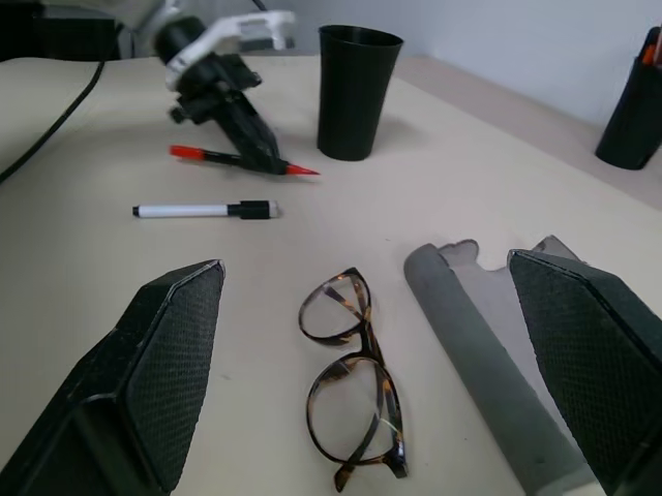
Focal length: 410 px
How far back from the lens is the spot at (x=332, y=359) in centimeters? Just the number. 23.4
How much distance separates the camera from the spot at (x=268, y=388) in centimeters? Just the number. 21.5
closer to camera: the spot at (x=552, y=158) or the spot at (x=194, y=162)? spot at (x=194, y=162)
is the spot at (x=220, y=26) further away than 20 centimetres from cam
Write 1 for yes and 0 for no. 1
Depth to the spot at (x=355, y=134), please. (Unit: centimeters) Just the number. 41.0
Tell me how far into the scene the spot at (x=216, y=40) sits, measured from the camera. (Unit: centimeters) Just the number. 31.5
